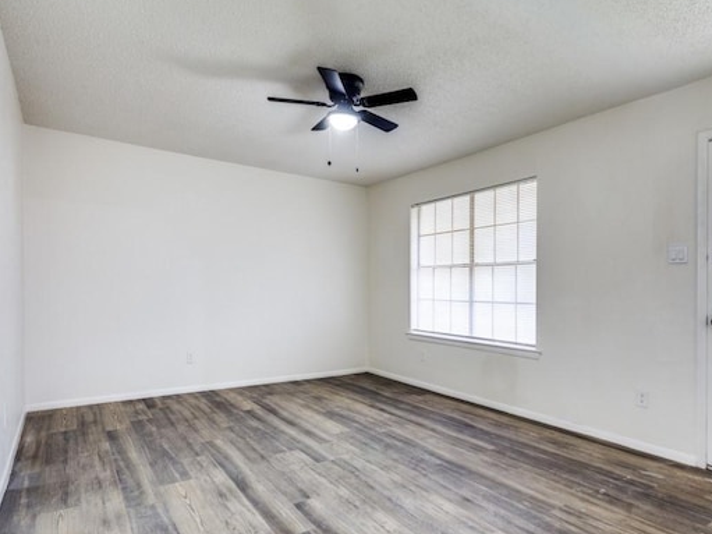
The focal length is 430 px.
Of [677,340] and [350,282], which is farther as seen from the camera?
[350,282]

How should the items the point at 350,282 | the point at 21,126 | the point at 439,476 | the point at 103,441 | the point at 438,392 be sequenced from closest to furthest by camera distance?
1. the point at 439,476
2. the point at 103,441
3. the point at 21,126
4. the point at 438,392
5. the point at 350,282

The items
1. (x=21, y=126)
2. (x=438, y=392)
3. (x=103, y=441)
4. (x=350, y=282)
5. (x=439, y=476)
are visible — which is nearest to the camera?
(x=439, y=476)

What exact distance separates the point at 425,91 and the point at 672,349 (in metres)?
2.54

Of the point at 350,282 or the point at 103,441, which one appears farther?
the point at 350,282

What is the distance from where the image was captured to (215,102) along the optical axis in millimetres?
3444

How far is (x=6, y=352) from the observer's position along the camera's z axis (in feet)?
8.75

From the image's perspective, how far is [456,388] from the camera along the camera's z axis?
4.58 m

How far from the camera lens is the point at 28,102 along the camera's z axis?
11.5ft

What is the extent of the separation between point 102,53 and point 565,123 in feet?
11.5

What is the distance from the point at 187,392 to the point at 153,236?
1723 millimetres

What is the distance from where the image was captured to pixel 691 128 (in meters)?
3.00

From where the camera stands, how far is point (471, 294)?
183 inches

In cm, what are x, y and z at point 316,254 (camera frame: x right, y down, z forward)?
(-51, -15, 567)

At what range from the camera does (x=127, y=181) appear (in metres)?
4.46

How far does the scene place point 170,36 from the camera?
259 centimetres

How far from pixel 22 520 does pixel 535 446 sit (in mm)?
3213

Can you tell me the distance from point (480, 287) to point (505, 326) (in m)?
0.51

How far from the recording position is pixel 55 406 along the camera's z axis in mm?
3977

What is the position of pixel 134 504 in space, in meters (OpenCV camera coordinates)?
(-1.21, 1.30, 2.27)

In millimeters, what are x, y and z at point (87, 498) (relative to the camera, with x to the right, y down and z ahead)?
(-1509, 1301, 2324)

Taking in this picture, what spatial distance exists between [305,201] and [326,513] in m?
4.08

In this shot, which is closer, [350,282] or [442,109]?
[442,109]
